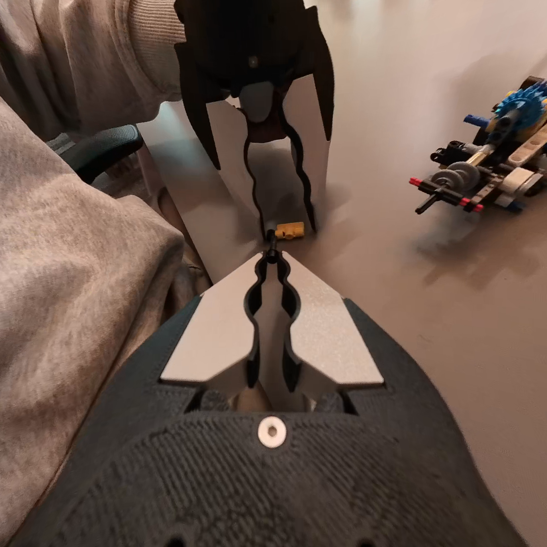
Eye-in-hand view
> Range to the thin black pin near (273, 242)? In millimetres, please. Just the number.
158
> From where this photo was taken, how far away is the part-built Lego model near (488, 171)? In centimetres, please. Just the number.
13.3
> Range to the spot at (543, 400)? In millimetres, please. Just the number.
112
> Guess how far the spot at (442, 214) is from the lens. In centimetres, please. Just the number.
17.1
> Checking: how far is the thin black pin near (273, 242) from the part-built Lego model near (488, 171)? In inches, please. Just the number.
5.2
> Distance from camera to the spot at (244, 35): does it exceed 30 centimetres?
No.
